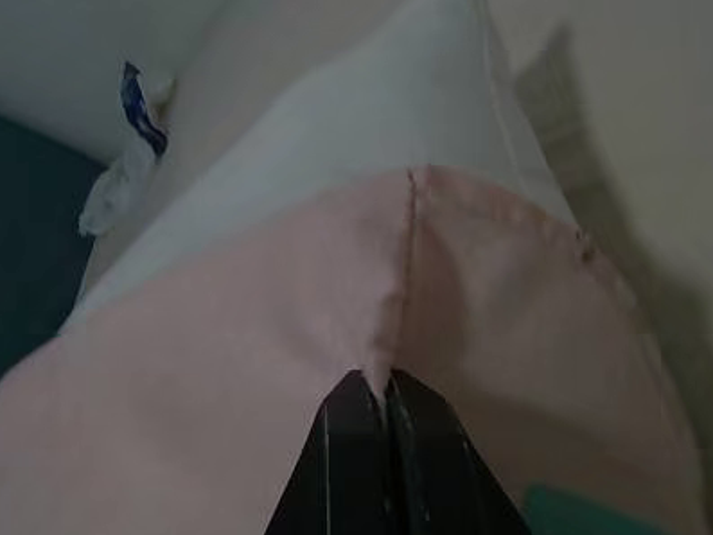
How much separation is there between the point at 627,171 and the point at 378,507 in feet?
0.600

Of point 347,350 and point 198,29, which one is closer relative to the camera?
point 347,350

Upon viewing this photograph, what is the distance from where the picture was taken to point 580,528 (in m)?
0.102

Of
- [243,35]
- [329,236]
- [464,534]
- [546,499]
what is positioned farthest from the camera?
[243,35]

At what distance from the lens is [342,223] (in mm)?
148

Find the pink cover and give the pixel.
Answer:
[388, 361]

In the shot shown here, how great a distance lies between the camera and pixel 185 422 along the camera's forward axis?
0.158m

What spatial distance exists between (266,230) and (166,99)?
0.849m

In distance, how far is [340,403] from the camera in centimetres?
9.6

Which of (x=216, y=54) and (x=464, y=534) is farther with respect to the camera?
(x=216, y=54)

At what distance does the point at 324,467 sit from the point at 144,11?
954 millimetres

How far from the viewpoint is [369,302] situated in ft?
0.410

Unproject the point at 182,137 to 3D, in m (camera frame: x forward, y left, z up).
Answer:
(0.813, 0.196, 0.146)

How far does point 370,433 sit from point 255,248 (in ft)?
0.303

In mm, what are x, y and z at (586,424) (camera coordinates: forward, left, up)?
(120, -37, -26)

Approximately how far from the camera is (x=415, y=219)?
0.438 feet

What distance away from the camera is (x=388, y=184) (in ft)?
0.473

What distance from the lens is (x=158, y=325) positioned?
194mm
